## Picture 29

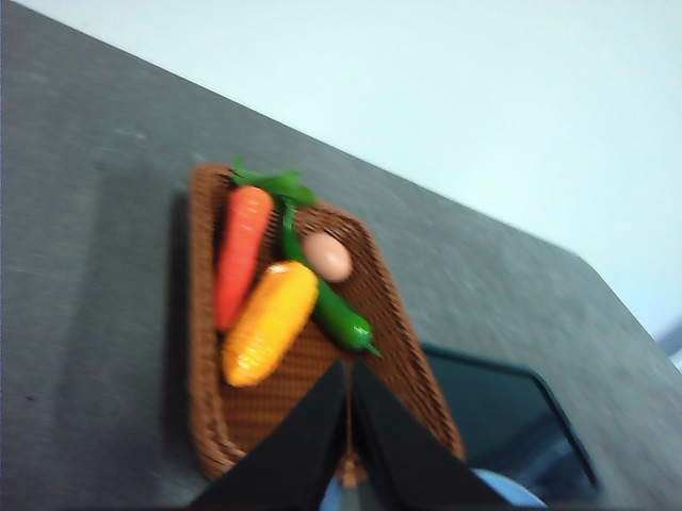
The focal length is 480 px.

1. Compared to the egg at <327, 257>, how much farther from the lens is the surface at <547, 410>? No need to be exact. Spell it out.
One hundred two millimetres.
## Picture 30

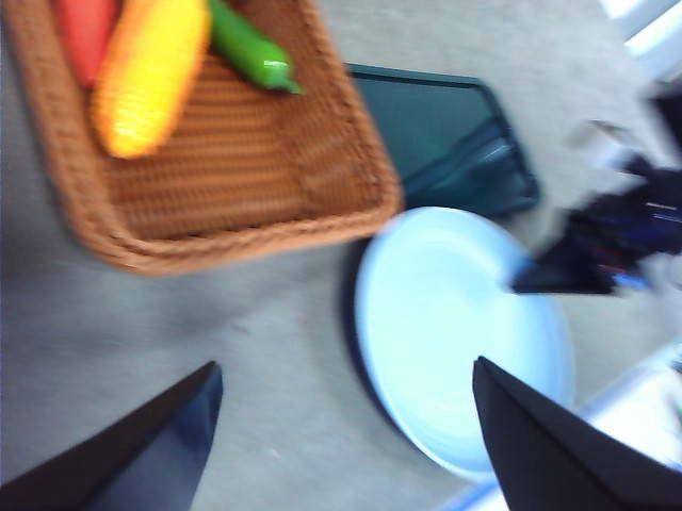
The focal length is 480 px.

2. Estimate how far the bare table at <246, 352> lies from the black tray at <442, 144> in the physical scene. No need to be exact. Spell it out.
Two hundred ninety-six millimetres.
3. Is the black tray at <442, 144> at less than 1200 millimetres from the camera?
Yes.
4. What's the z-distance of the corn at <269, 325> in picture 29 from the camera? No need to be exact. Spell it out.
Three hundred forty-three millimetres.
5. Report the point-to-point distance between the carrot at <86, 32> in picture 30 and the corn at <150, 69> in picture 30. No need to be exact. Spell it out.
Fifty millimetres.
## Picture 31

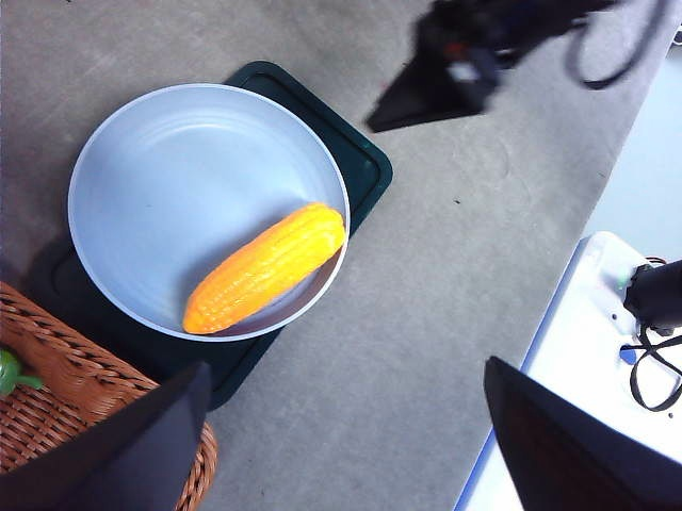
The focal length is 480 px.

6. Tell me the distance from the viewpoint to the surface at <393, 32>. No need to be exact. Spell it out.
Five hundred millimetres.
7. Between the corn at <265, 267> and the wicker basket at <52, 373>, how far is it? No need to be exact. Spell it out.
One hundred forty-six millimetres.
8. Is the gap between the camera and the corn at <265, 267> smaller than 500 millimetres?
Yes.
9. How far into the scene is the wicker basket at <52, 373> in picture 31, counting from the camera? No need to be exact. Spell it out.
Two hundred ninety-nine millimetres.
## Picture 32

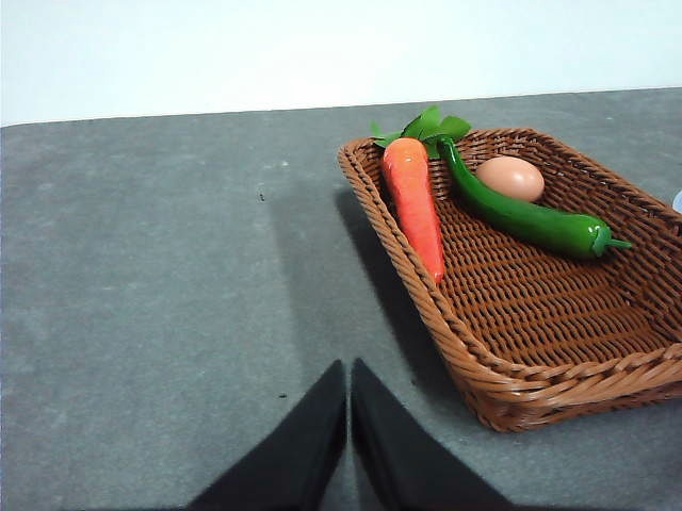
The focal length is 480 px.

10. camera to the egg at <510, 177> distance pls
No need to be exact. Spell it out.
Four hundred seven millimetres.
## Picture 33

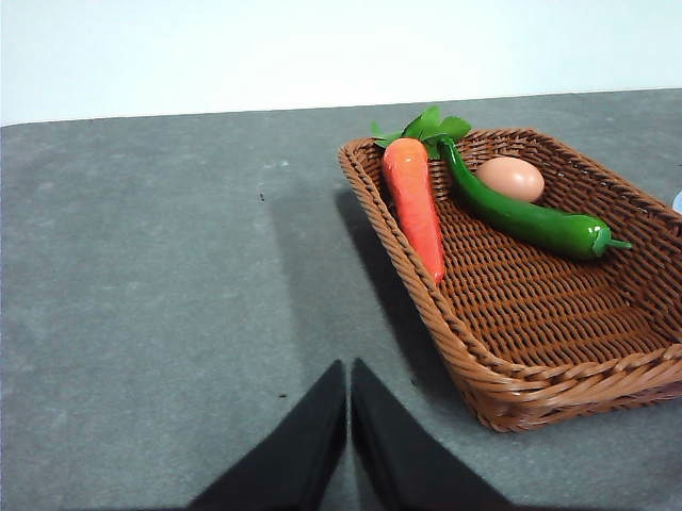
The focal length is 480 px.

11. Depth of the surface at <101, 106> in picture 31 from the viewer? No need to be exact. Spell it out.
Three hundred ninety-two millimetres.
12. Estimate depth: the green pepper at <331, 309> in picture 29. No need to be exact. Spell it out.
Four hundred thirty millimetres.
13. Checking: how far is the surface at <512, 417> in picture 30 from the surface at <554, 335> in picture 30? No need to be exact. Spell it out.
Four hundred one millimetres.
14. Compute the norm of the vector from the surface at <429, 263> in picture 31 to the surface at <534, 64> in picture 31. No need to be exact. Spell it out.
Two hundred eighty-one millimetres.
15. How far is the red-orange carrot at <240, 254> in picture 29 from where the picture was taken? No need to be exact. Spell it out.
Three hundred ninety-six millimetres.
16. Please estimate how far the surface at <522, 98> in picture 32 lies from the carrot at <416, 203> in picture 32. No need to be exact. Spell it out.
Five hundred twenty-three millimetres.
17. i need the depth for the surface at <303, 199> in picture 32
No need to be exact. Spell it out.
Four hundred seventy-four millimetres.
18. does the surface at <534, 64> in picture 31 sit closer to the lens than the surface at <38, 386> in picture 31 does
No.
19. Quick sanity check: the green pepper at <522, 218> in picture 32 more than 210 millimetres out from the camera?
Yes.
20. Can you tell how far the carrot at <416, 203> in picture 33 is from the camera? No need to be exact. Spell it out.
Three hundred fifty-nine millimetres.
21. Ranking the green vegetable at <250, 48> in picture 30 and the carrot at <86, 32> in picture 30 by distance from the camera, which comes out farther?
The green vegetable.
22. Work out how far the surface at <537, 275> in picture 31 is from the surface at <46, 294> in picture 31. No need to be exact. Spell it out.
Four hundred sixteen millimetres.
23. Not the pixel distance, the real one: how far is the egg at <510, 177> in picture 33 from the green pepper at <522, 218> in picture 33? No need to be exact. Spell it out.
Fifty-one millimetres.
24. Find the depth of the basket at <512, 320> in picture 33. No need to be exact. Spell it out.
Three hundred seven millimetres.
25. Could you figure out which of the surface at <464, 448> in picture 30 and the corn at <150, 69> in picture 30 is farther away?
The surface at <464, 448> in picture 30.
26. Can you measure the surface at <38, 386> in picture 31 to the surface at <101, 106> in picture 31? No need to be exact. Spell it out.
Two hundred twenty-three millimetres.
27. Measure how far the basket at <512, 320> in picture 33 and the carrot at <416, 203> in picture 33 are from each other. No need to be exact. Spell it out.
One hundred nine millimetres.
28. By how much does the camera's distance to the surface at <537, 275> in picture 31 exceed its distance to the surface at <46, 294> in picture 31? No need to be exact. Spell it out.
One hundred twenty-nine millimetres.
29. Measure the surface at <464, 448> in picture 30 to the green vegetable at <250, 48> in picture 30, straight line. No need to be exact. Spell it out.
Three hundred twenty-two millimetres.
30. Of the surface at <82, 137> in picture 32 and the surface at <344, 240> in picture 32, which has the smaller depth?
The surface at <344, 240> in picture 32.
